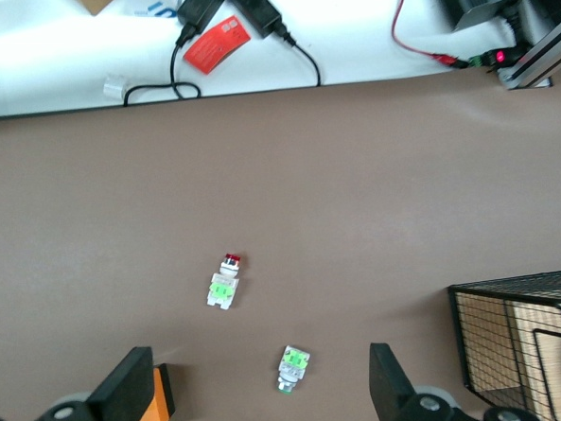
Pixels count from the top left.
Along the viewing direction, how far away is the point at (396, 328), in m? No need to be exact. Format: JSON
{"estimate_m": 0.57}
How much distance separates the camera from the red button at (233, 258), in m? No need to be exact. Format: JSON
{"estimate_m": 0.57}
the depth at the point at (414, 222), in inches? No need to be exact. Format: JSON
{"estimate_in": 23}
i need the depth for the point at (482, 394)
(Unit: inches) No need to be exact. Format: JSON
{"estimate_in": 20}
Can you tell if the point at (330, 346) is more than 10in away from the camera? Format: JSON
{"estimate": true}
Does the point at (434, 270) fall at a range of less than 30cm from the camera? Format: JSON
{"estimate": false}
